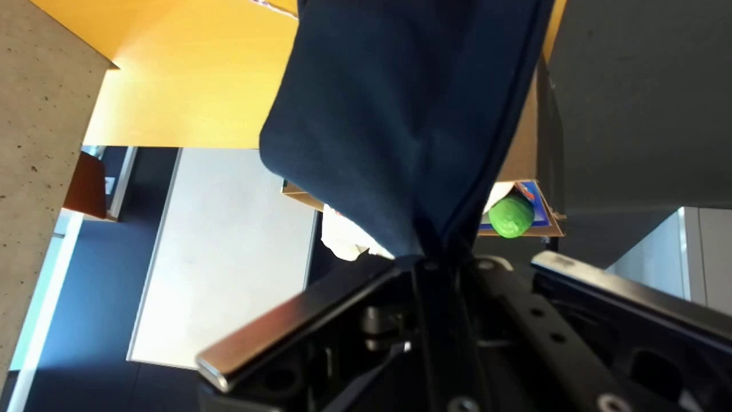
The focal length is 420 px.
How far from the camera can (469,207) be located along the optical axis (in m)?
0.159

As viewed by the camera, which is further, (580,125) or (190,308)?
(190,308)

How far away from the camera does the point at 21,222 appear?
2.623 ft

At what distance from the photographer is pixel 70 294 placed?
3.193 meters

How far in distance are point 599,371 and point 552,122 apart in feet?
2.353

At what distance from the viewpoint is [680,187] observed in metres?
2.798

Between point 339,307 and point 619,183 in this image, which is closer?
point 339,307

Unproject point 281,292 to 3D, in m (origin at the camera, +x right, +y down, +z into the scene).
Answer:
(-0.531, 0.550, 2.673)

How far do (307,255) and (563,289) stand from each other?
2635mm

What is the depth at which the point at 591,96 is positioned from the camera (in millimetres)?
1968

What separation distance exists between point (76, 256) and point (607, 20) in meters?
3.754

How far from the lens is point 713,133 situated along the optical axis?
2117 mm

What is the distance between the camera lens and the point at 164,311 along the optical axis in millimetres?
2812

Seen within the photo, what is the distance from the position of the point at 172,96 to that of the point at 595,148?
228.9cm

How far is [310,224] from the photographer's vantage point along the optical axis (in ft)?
9.033

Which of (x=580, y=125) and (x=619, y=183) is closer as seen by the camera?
(x=580, y=125)

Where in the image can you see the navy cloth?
(372, 126)

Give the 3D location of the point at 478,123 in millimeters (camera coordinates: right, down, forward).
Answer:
(43, -31, 157)
